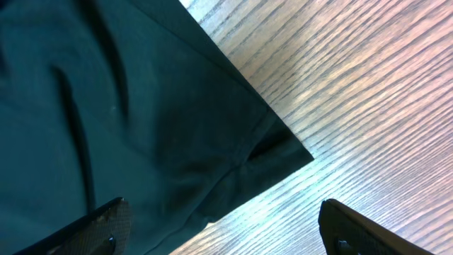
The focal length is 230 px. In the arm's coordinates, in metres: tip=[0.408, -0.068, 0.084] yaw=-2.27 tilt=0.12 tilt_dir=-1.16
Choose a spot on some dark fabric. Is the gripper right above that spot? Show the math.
Dark fabric: at (139, 122)
Spot straight below the gripper: (219, 134)
Error right in the picture ~ -0.062 m
Error up in the picture ~ 0.010 m
Picture right, in the arm's axes = (cos(yaw), sin(yaw)) = (cos(-2.27), sin(-2.27)) = (-0.644, -0.765)
Picture up, in the arm's axes = (-sin(yaw), cos(yaw)) = (0.765, -0.644)
Move = error right * picture right + error up * picture up = -0.062 * (-0.644, -0.765) + 0.010 * (0.765, -0.644) = (0.048, 0.041) m
Target = tip + move = (0.408, -0.068) + (0.048, 0.041) = (0.456, -0.027) m
Length of the move = sqrt(0.048**2 + 0.041**2) = 0.063 m
Lined up (within 0.02 m)? 0.063 >= 0.02, so no
